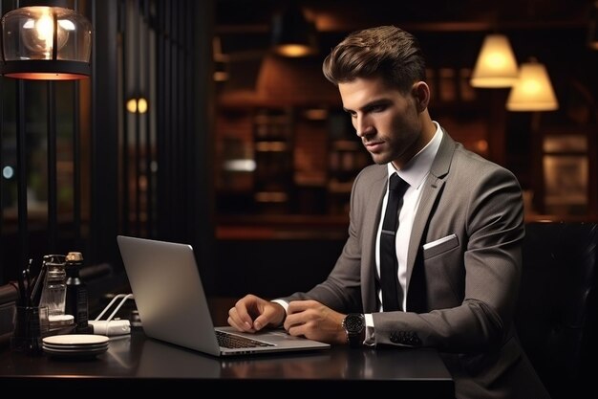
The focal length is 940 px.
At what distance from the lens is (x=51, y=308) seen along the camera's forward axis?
7.67 feet

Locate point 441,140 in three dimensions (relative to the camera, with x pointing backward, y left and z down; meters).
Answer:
(-2.47, -0.38, -0.16)

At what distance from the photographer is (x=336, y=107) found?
12469 millimetres

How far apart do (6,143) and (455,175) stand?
9.56m

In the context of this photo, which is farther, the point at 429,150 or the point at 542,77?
the point at 542,77

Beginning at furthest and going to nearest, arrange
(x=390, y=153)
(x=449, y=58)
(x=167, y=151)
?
(x=449, y=58), (x=167, y=151), (x=390, y=153)

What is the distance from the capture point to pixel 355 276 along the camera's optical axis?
9.01 ft

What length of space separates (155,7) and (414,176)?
2638mm

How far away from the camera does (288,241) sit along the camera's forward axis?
22.4ft

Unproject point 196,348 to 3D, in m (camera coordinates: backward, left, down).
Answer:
(-2.07, 0.23, 0.33)

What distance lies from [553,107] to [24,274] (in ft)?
23.8

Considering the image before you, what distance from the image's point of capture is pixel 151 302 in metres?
2.23

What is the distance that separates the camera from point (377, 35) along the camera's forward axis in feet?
7.86

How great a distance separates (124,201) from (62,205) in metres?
7.29

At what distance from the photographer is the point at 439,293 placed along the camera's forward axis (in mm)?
2357

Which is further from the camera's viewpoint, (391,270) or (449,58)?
(449,58)

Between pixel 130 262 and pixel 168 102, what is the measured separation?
2.71 meters

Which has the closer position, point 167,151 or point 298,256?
point 167,151

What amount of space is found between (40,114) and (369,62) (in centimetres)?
1104

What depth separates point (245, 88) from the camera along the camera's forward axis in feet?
41.3

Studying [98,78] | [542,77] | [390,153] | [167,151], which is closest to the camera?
[390,153]

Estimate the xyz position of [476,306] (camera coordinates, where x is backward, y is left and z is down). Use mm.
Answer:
(-2174, -411, 248)

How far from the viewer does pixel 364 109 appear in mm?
2322
